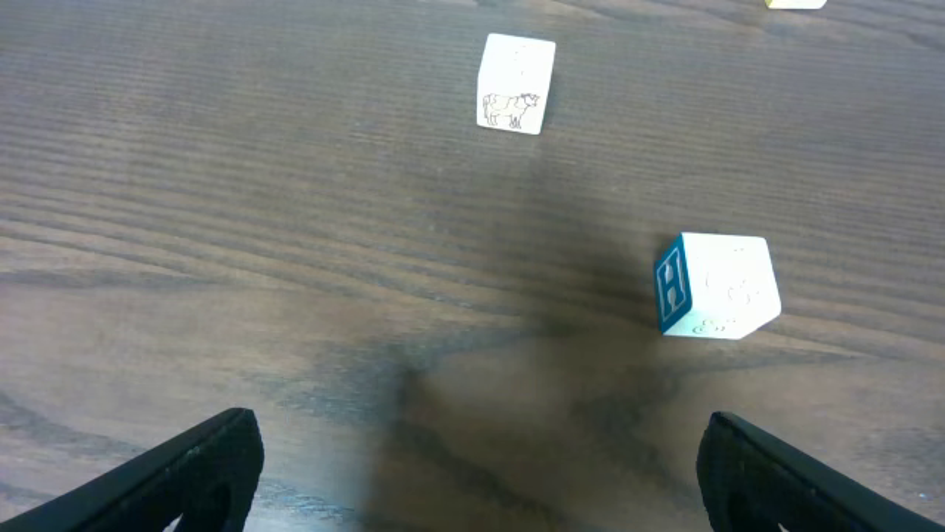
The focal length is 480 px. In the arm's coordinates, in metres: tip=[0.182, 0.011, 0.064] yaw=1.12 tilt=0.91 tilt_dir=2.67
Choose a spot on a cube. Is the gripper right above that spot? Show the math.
Cube: pixel (713, 271)
Going straight down, the gripper lands at: (466, 465)
Error right in the picture ≈ 0.084 m
Error up in the picture ≈ 0.060 m
Picture right, in the arm's axes = (cos(yaw), sin(yaw)) = (cos(1.12), sin(1.12)) = (0.436, 0.900)
Picture up, in the arm's axes = (-sin(yaw), cos(yaw)) = (-0.900, 0.436)
Move = error right · picture right + error up · picture up = 0.084 · (0.436, 0.900) + 0.060 · (-0.900, 0.436) = (-0.017, 0.102) m
Target = tip + move = (0.182, 0.011) + (-0.017, 0.102) = (0.165, 0.113) m
Distance to move = √((-0.017)² + 0.102²) = 0.103 m
Lined up (within 0.02 m)? 0.103 ≥ 0.02, so no
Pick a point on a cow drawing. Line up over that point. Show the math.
Cow drawing: pixel (499, 105)
Going straight down, the gripper lands at: (466, 465)
Error right in the picture ≈ 0.012 m
Error up in the picture ≈ 0.147 m
Picture right, in the arm's axes = (cos(yaw), sin(yaw)) = (cos(1.12), sin(1.12)) = (0.436, 0.900)
Picture up, in the arm's axes = (-sin(yaw), cos(yaw)) = (-0.900, 0.436)
Move = error right · picture right + error up · picture up = 0.012 · (0.436, 0.900) + 0.147 · (-0.900, 0.436) = (-0.127, 0.075) m
Target = tip + move = (0.182, 0.011) + (-0.127, 0.075) = (0.055, 0.086) m
Distance to move = √((-0.127)² + 0.075²) = 0.147 m
Lined up already (within 0.02 m)? 0.147 ≥ 0.02, so no
